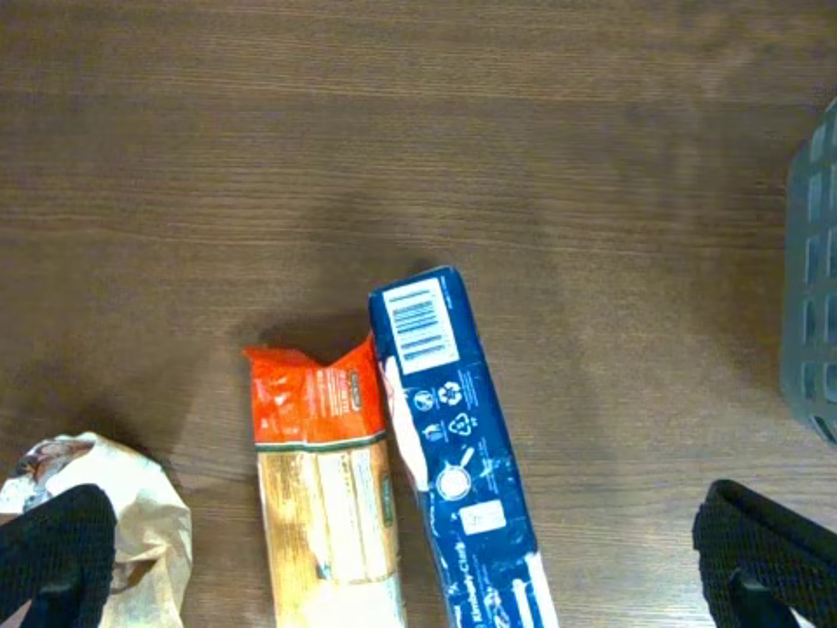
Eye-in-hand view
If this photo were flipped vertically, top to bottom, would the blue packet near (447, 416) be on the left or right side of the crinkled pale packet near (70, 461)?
Right.

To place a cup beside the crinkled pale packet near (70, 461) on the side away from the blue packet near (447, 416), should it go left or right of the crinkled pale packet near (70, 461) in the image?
Left.

